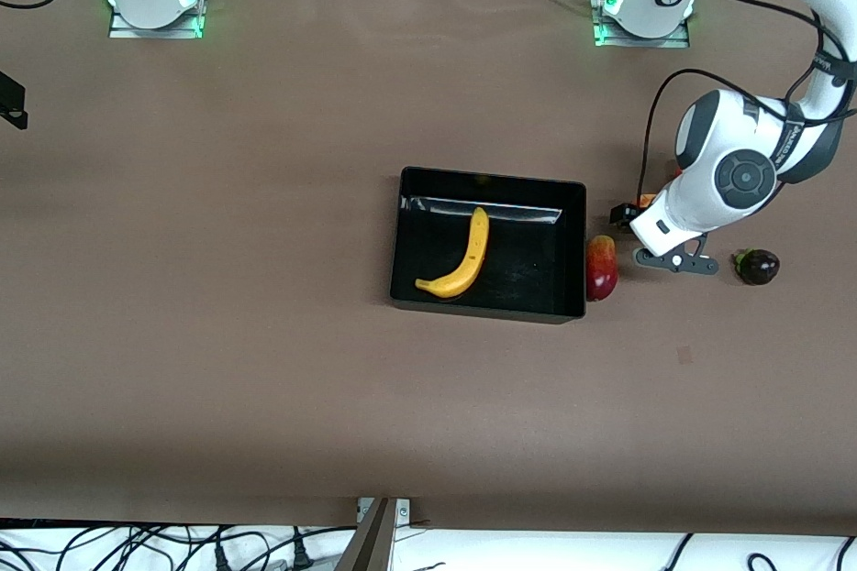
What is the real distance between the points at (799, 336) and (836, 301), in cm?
10.3
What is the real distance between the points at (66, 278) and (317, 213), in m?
0.469
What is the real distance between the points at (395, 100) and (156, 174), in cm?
49.0
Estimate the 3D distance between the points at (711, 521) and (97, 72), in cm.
140.0
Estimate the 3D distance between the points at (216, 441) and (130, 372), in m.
0.195
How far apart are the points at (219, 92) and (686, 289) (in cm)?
97.6
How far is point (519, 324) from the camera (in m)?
1.062
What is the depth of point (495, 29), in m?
1.263
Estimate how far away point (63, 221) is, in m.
1.127
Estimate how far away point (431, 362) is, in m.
1.046
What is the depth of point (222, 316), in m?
1.067
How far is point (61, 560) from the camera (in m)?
0.952
